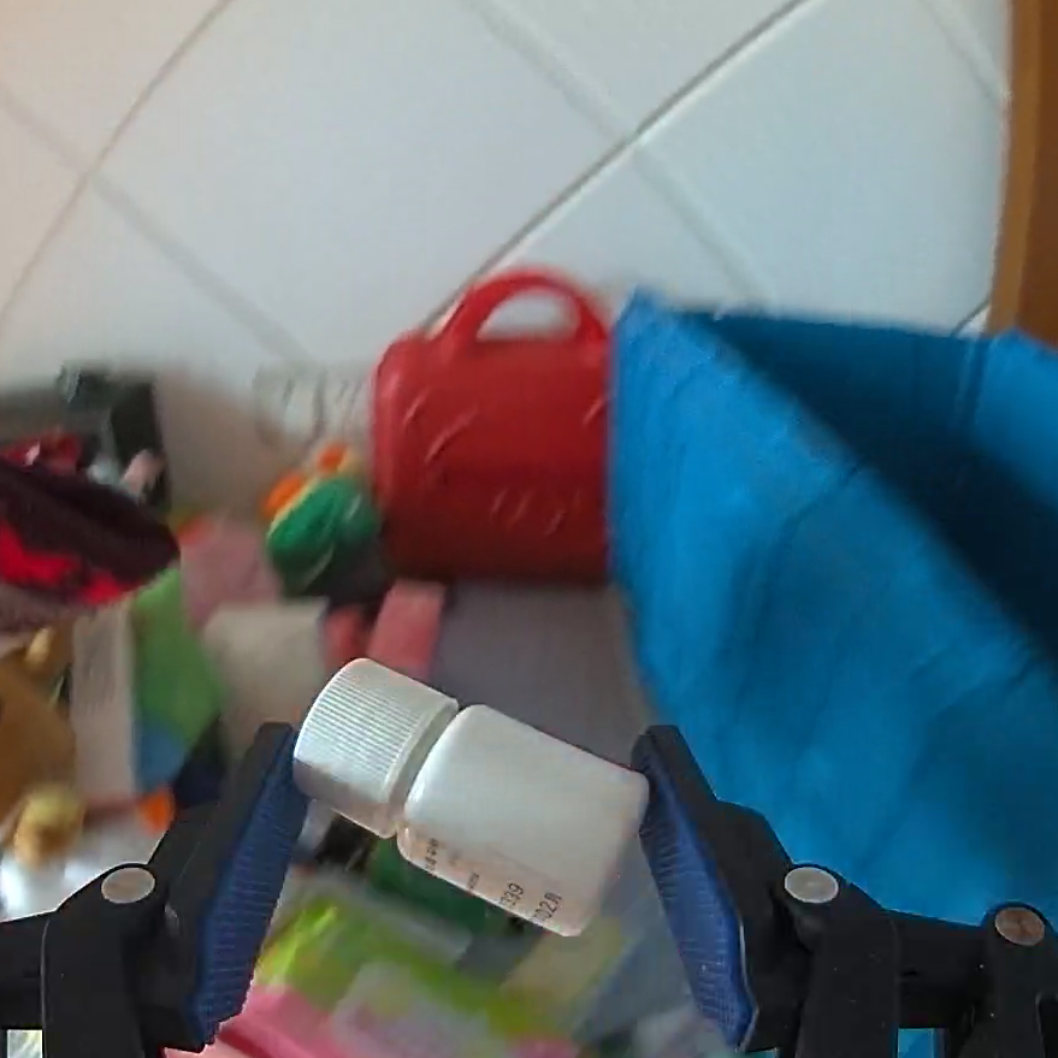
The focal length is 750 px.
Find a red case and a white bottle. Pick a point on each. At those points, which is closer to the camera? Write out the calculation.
Red case: at (488, 432), depth: about 65.2 cm
White bottle: at (508, 813), depth: about 9.8 cm
Depths: 9.8 < 65.2
Closer: white bottle
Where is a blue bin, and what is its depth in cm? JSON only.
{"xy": [956, 612], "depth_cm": 17.4}
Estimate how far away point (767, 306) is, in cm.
74.1
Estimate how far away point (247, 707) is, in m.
0.455
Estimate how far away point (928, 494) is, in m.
0.637
